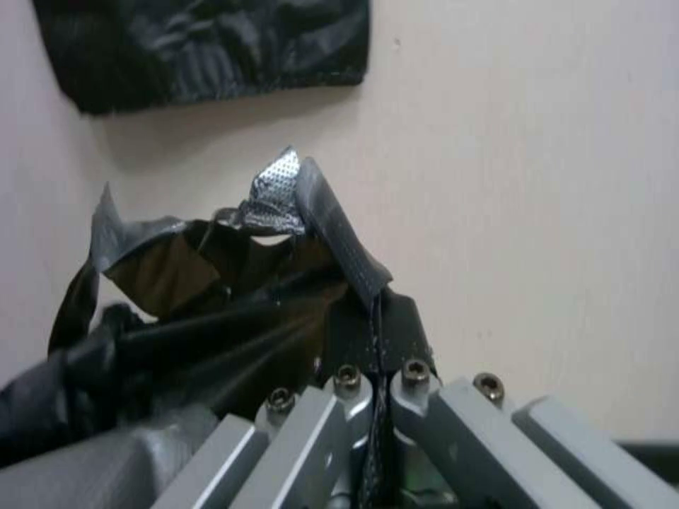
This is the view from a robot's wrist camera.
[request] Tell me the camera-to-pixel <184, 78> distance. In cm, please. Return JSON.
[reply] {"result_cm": 30.4}
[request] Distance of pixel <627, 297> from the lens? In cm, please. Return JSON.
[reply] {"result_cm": 39.2}
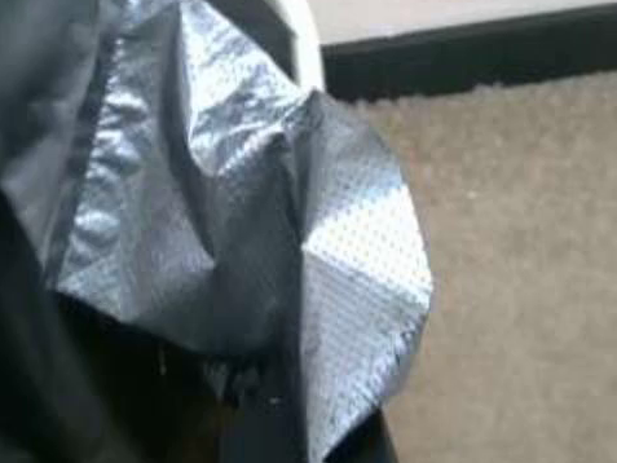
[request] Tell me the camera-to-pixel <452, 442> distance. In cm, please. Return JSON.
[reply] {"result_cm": 41.9}
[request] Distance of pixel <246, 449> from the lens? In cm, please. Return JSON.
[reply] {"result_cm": 11.3}
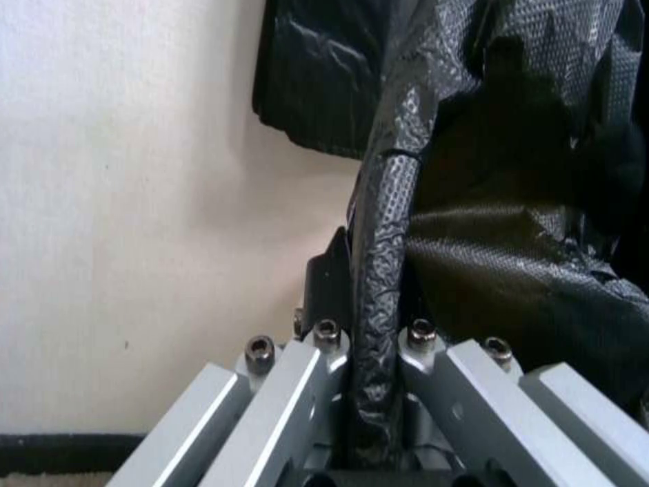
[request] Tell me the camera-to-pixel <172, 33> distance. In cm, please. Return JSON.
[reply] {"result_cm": 25.5}
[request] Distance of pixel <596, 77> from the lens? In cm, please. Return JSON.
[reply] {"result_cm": 13.6}
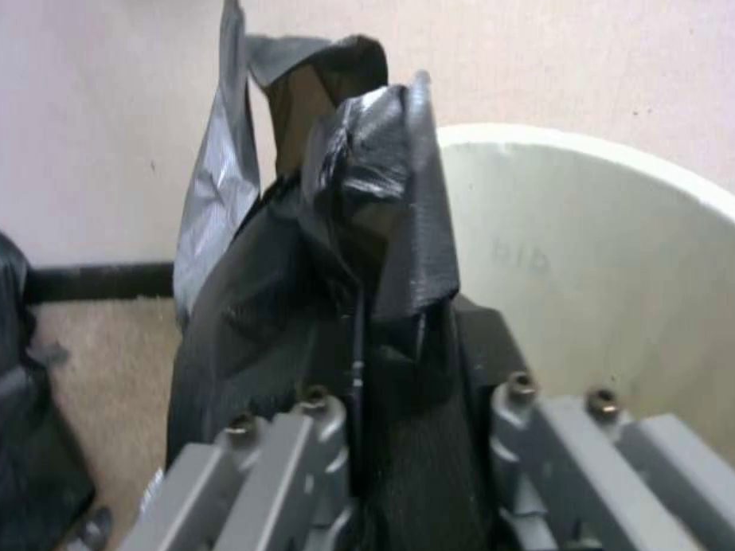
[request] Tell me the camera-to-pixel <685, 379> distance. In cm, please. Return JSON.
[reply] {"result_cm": 20.1}
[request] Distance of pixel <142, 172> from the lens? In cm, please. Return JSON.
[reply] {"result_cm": 43.7}
